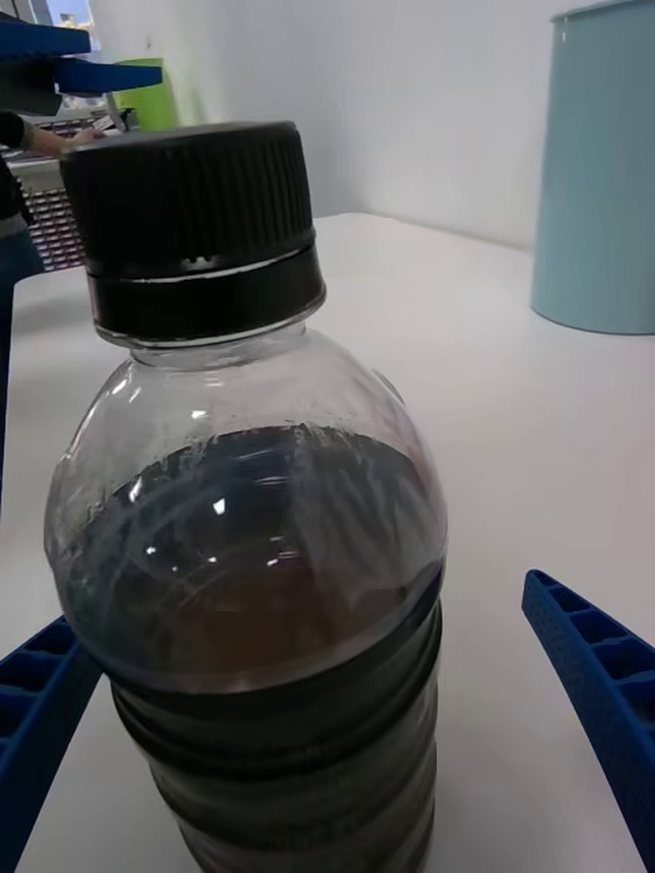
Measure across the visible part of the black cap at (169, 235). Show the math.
True size ≈ 3.2 cm
Endpoints: (84, 248), (310, 214)
Apparent size = sqrt((310 - 84)^2 + (248 - 214)^2) = 229 px
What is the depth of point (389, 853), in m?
0.123
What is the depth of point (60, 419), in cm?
40.7
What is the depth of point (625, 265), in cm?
40.7
